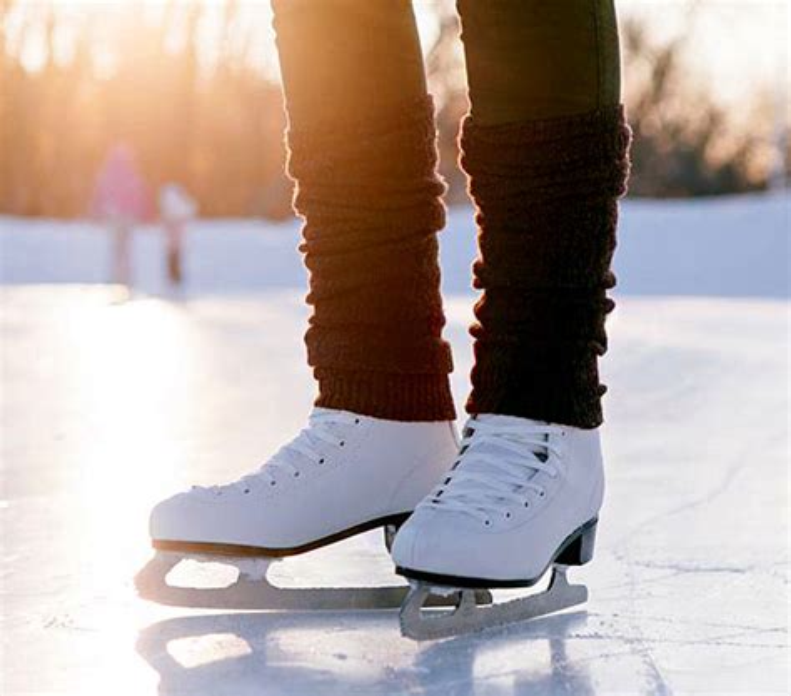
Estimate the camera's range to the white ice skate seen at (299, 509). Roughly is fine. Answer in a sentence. Seen from the camera, the white ice skate seen at (299, 509) lies at a depth of 72 inches.
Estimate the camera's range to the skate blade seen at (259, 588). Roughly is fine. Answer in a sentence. Seen from the camera, the skate blade seen at (259, 588) lies at a depth of 71 inches.
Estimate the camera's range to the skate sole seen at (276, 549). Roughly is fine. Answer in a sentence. Seen from the camera, the skate sole seen at (276, 549) lies at a depth of 72 inches.
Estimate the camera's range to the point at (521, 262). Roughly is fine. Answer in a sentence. Seen from the camera, the point at (521, 262) lies at a depth of 68 inches.
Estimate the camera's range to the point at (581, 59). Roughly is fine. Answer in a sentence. Seen from the camera, the point at (581, 59) lies at a depth of 68 inches.
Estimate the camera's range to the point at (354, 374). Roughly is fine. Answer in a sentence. Seen from the camera, the point at (354, 374) lies at a depth of 73 inches.
